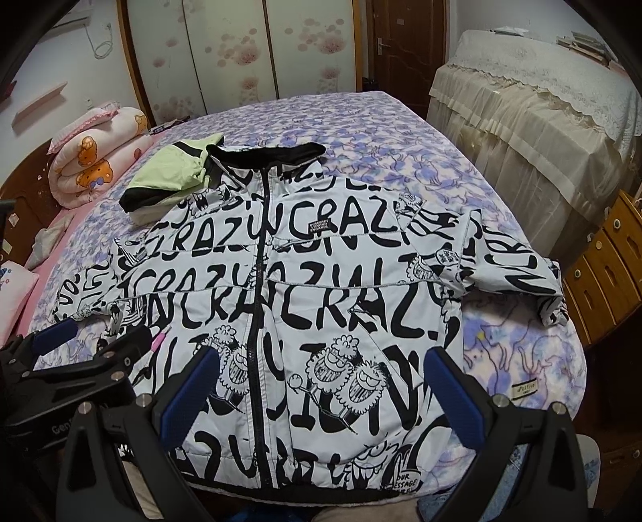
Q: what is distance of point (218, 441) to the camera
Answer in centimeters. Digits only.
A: 23.1
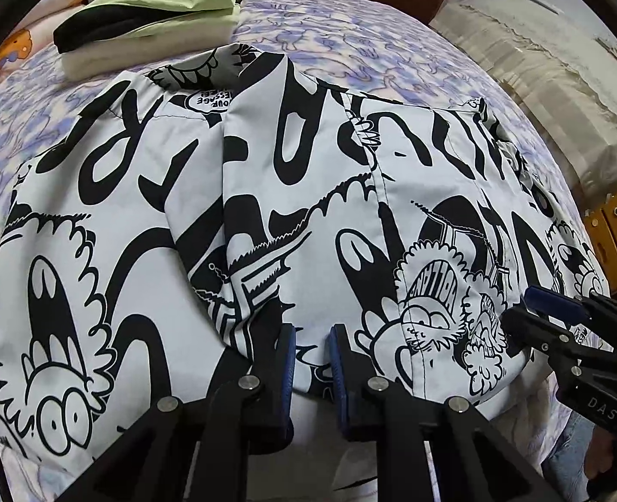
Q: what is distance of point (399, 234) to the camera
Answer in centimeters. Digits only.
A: 14.2
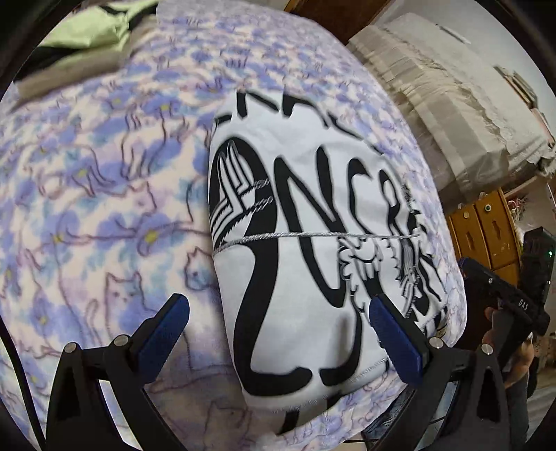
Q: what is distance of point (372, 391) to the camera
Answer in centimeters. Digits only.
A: 19.4
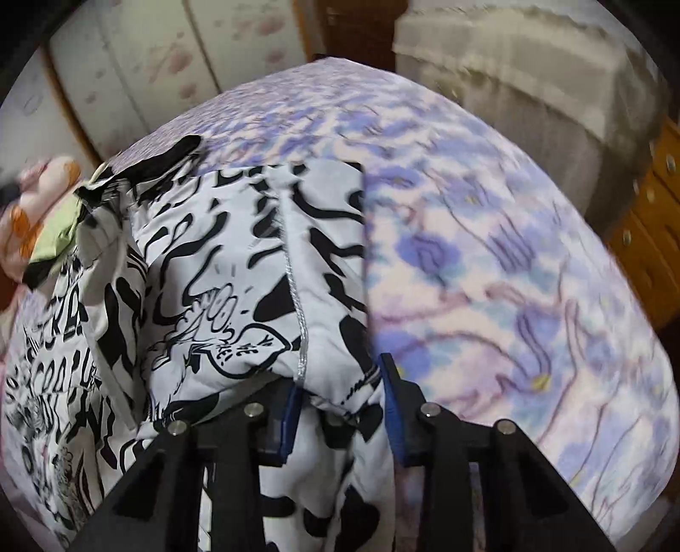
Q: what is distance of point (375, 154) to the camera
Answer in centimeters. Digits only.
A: 25.8
